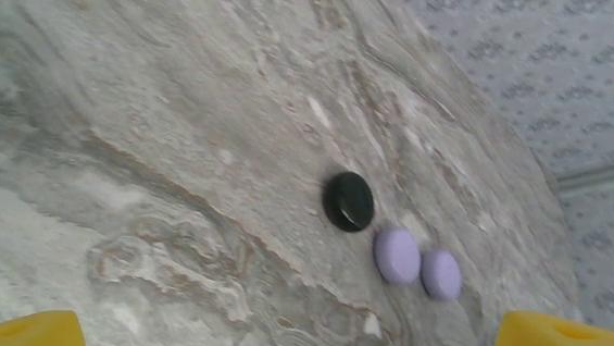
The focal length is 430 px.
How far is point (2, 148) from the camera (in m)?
0.191
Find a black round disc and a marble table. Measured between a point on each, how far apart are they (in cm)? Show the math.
Black round disc: at (348, 200), depth ~ 32.5 cm
Marble table: at (146, 130), depth ~ 24.4 cm
Gap in the image plane ~ 13.7 cm
Depth gap = 32.5 - 24.4 = 8.1 cm
Total distance = sqrt(gap in the image plane**2 + depth gap**2) = sqrt(13.7**2 + 8.1**2) = 15.9 cm
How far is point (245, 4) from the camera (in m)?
0.332
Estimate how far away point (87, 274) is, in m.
0.202
